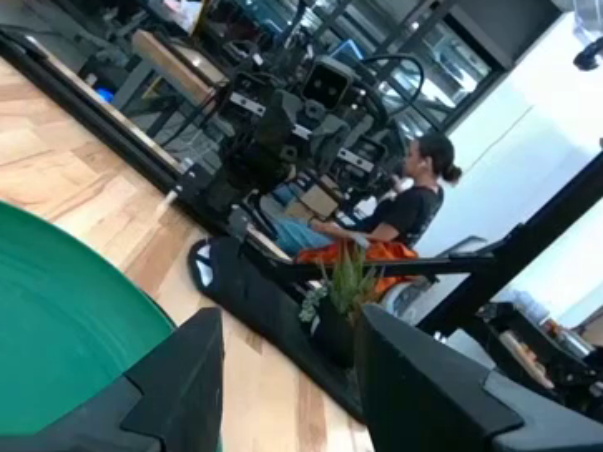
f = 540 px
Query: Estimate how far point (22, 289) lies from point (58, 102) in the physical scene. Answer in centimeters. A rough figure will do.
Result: 45 cm
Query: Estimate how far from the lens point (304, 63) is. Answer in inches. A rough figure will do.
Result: 24 in
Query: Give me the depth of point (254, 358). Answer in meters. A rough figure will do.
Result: 0.56 m
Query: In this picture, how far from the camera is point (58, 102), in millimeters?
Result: 711 mm
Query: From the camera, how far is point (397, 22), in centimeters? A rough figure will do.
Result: 441 cm
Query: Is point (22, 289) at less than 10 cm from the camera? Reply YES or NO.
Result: NO
